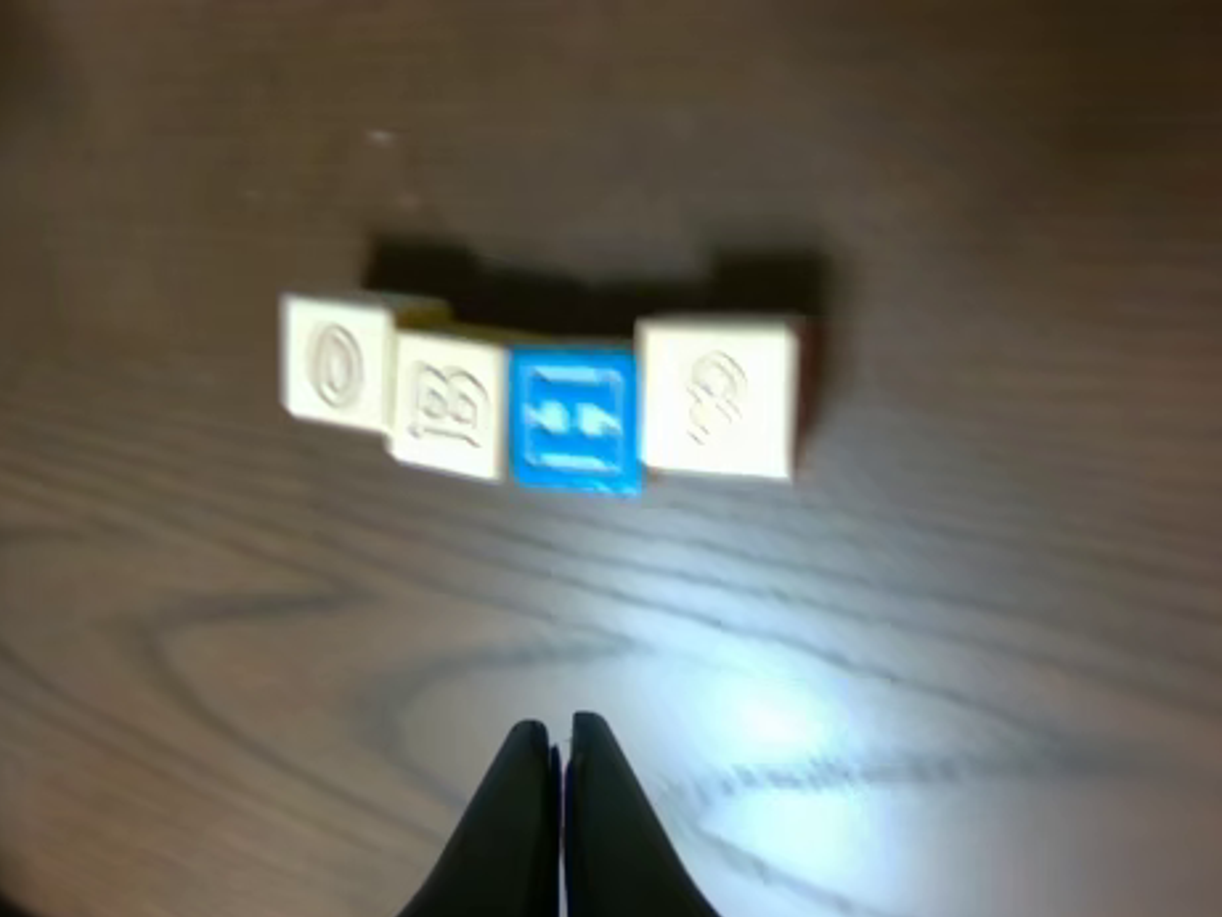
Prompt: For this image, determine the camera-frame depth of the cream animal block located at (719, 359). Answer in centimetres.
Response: Roughly 16.7 centimetres.

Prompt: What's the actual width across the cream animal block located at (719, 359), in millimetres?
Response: Just about 30 millimetres.

